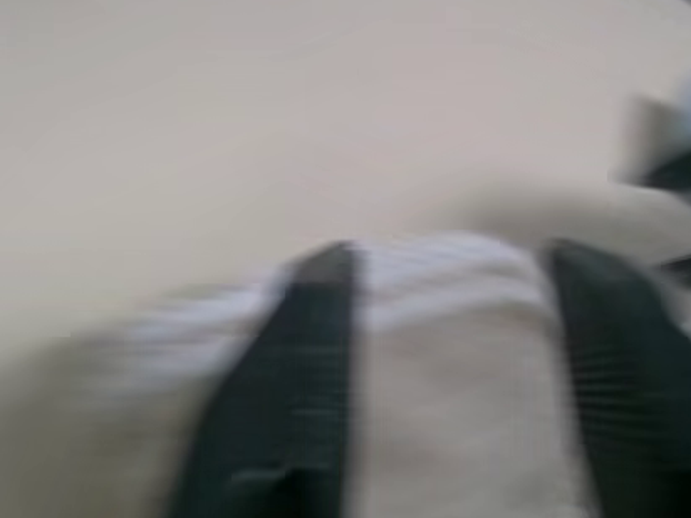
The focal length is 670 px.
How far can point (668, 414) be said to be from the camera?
63 mm

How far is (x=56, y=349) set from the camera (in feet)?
0.622

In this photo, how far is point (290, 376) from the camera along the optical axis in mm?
70

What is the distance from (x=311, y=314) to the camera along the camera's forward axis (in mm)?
80

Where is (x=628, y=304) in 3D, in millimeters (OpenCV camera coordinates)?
(33, 5, 76)

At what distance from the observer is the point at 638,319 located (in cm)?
7.3

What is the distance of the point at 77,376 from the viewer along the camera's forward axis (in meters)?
0.186

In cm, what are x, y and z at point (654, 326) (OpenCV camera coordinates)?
(3.5, 0.8, 7.2)

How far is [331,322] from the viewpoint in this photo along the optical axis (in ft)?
0.258

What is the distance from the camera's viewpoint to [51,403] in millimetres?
179
